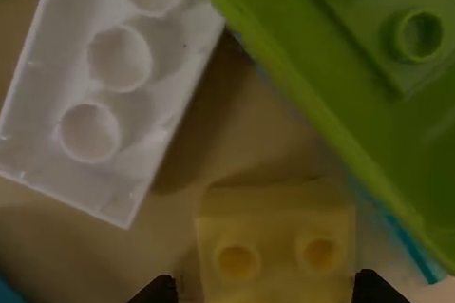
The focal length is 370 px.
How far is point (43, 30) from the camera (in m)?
0.07
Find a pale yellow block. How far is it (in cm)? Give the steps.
Location: (276, 244)
Endpoints: (201, 276), (355, 270)
Size in the image = √((355 - 201)² + (276 - 270)²) = 154 px
Real size ≈ 3.3 cm
Distance from the camera = focal length · real size / size in the image = 370 · 3.3 / 154 = 7.9 cm
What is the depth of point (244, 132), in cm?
9.0
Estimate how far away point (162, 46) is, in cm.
7.5
